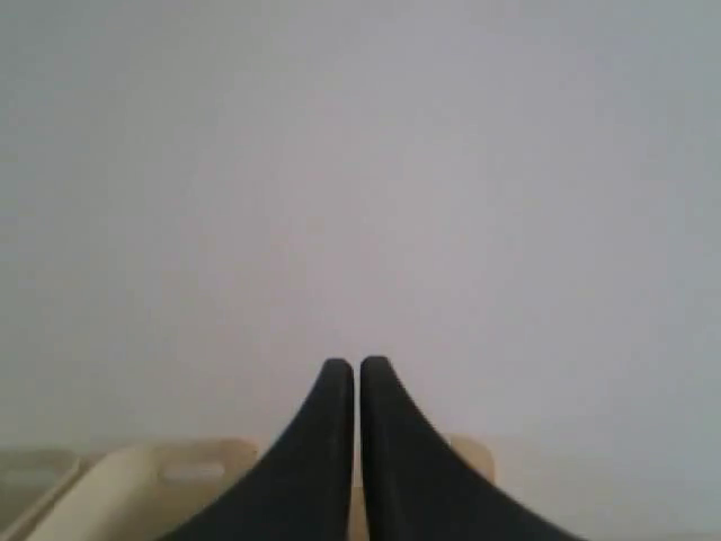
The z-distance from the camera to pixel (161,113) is 22.2 inches.
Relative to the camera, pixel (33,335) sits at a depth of 24.6 inches.
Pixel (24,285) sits 24.2 inches from the camera.
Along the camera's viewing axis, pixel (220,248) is 23.1 inches out.
